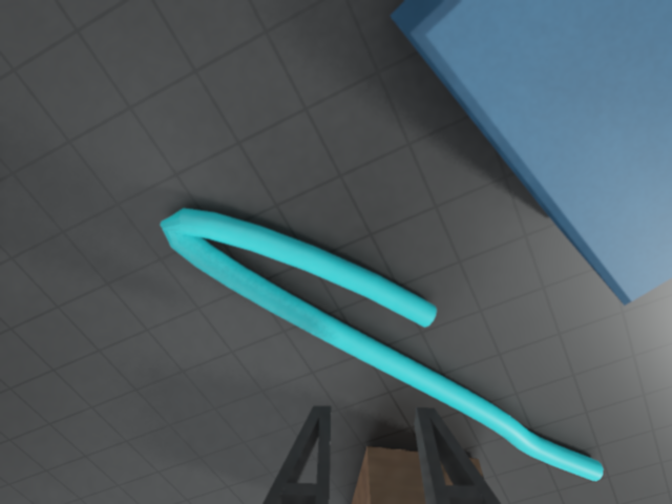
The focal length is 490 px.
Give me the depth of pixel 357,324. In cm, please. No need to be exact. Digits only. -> 13
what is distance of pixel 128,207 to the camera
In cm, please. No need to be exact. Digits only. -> 11
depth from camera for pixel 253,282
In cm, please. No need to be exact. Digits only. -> 12
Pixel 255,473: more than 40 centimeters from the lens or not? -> No.
